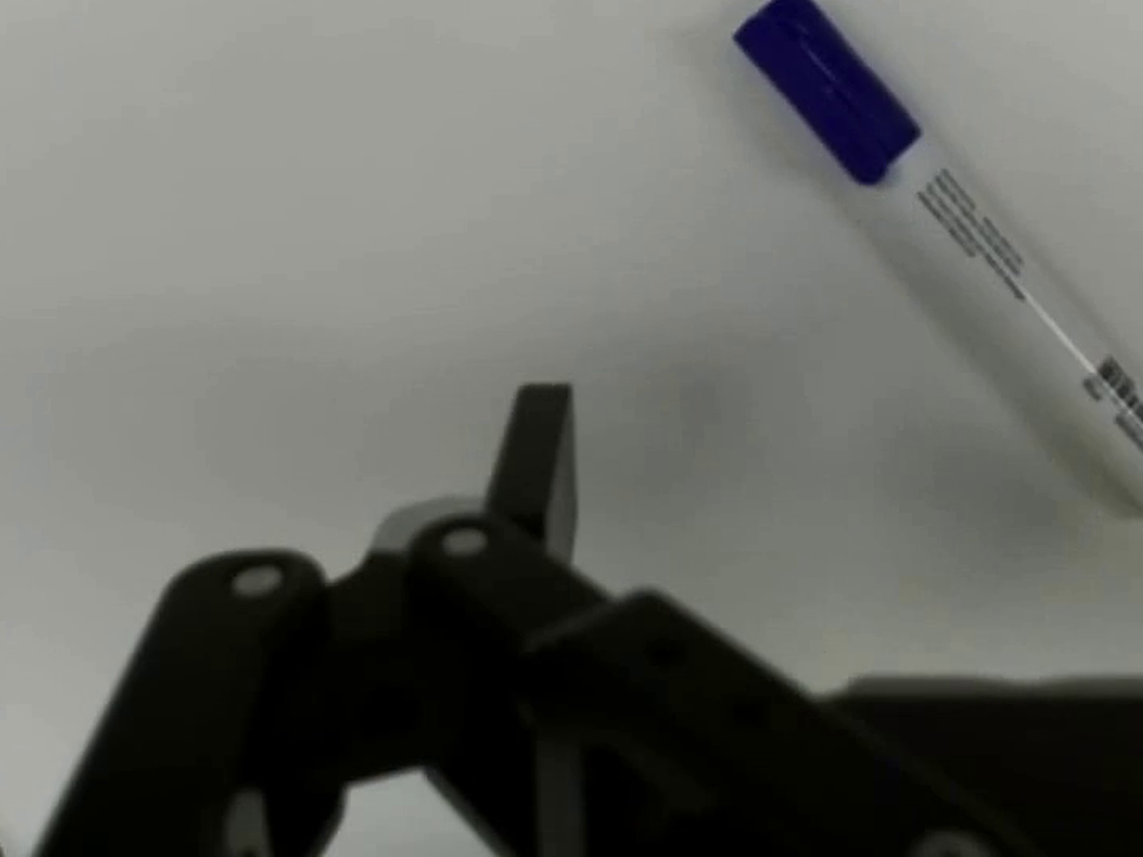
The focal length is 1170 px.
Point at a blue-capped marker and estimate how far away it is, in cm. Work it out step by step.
Position in the image: (1006, 309)
Opposite edges: (931, 306), (1013, 236)
Span in the image = sqrt((1013 - 931)^2 + (306 - 236)^2) = 108 px
Real span ≈ 2.1 cm
Depth = focal length * real span / span in the image = 1170 * 2.1 / 108 = 22.8 cm
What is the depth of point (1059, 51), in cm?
22.4
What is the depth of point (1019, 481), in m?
0.239
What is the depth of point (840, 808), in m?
0.074
